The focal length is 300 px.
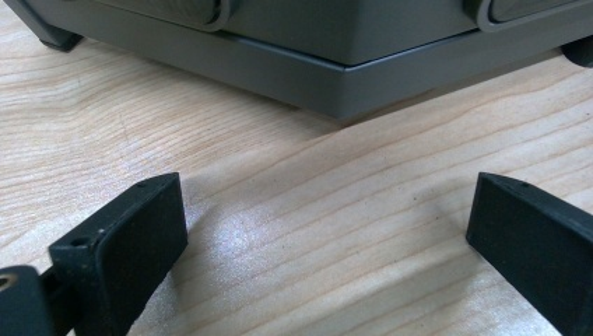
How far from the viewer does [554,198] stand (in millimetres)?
78

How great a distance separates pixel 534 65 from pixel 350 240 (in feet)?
0.491

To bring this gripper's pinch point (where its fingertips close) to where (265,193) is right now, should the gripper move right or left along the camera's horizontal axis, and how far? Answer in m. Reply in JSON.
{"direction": "left", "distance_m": 0.024}

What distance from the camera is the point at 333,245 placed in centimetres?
12.2

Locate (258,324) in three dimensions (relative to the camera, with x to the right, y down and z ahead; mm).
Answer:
(-14, 57, 111)

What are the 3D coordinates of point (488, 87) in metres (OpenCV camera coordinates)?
(0.104, -0.044, 0.163)

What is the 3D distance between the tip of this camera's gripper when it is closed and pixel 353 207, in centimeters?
2.5

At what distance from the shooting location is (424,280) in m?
0.116

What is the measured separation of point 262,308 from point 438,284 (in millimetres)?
67

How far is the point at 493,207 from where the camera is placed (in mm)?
89

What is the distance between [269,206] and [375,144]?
6.0 centimetres

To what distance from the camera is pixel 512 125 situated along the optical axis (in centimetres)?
15.2

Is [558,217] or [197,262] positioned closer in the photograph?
[558,217]

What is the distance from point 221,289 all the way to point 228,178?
4.8cm

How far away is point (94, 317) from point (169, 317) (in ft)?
0.184

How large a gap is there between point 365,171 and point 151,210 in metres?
0.094

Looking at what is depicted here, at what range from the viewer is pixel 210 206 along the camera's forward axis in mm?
132

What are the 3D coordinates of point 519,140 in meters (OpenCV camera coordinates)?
(0.110, -0.014, 0.149)

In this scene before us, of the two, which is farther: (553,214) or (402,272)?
(402,272)

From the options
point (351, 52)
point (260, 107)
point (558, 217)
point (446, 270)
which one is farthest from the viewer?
point (260, 107)

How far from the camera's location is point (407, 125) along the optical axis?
154 mm

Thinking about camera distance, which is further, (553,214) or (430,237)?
(430,237)

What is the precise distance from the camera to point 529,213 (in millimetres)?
77

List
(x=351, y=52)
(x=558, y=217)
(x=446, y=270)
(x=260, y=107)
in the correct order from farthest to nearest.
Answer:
1. (x=260, y=107)
2. (x=446, y=270)
3. (x=351, y=52)
4. (x=558, y=217)

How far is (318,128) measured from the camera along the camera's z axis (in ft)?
0.507

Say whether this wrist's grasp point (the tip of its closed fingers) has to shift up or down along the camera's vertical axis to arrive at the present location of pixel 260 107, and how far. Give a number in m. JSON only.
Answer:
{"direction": "up", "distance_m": 0.040}

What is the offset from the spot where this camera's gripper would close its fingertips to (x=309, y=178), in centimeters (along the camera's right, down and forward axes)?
(-0.4, -0.3, 2.5)
